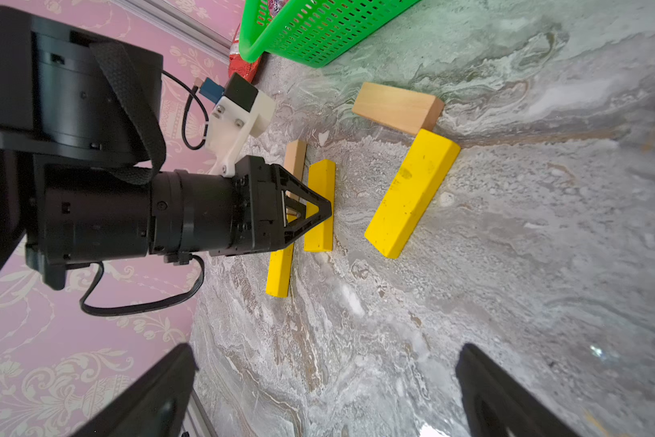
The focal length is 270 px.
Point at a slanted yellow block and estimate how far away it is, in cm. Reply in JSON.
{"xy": [433, 152], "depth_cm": 19.1}
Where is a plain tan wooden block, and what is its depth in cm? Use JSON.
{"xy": [404, 110], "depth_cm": 22.0}
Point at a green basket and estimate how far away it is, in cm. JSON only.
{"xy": [344, 2], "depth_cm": 24.0}
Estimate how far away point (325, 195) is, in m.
0.28
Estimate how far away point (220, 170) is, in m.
0.22
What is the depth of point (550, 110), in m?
0.15
